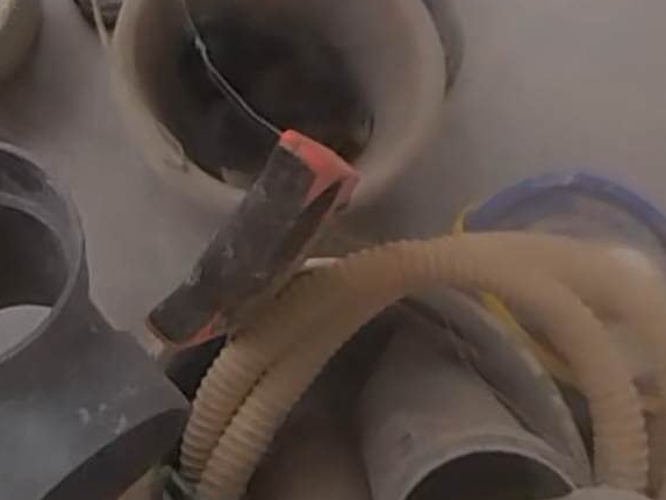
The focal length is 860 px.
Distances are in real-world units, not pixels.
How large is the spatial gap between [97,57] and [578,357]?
0.618 m

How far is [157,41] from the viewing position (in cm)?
71.7

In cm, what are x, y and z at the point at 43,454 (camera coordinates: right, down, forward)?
(-10.4, 7.3, 31.0)

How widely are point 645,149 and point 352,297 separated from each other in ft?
1.941

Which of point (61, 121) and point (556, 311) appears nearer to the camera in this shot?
point (556, 311)

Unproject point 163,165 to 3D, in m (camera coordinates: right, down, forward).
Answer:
(-0.141, -0.070, 0.701)

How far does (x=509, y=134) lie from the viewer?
3.280ft

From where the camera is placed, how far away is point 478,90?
993 mm

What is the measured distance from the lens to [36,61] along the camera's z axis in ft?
2.904

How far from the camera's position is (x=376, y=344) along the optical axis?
63.3 centimetres

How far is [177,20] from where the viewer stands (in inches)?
28.62

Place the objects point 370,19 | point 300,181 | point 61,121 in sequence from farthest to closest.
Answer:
point 61,121 → point 370,19 → point 300,181

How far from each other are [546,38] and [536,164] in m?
0.148

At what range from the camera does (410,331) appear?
2.044 ft

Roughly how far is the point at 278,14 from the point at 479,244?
1.144ft

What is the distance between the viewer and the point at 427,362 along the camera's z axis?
0.598 metres

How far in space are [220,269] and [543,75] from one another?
73.0 cm

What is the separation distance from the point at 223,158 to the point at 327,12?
0.645 feet

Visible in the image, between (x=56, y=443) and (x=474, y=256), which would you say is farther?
(x=474, y=256)

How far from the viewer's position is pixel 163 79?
27.96 inches

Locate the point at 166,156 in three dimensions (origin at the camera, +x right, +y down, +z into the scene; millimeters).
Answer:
(-138, -77, 698)

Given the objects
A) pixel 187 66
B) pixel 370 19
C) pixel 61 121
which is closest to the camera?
pixel 187 66

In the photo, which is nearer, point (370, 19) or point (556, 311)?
point (556, 311)
